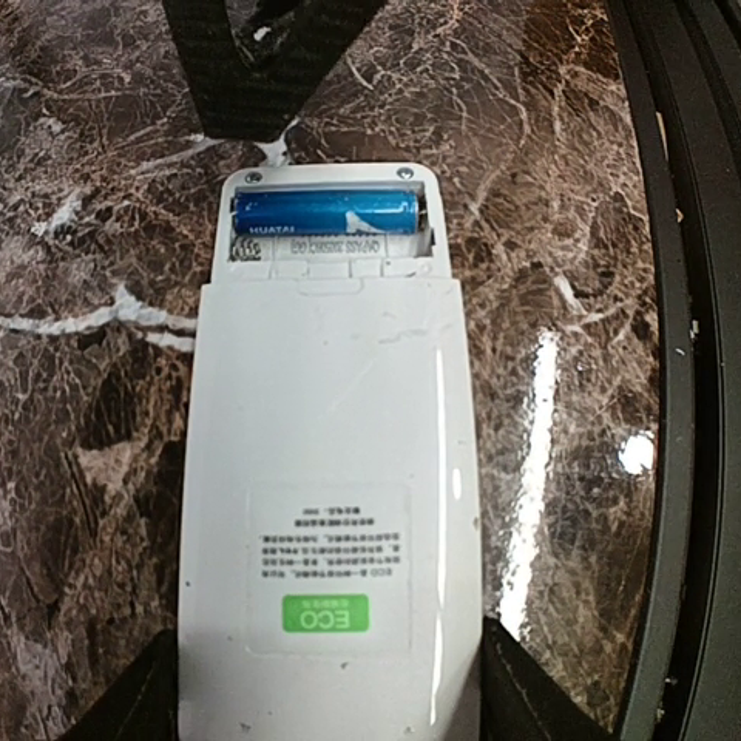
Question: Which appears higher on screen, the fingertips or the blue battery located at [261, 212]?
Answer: In the 2D image, the blue battery located at [261, 212] appears higher than the fingertips.

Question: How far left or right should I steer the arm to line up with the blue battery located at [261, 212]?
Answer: Looks like 15 mm left.

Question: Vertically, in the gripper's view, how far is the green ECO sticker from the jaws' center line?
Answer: Just 15 mm up.

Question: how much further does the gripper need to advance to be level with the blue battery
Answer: It's 60 mm.

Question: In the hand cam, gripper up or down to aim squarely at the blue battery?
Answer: Move the hand up.

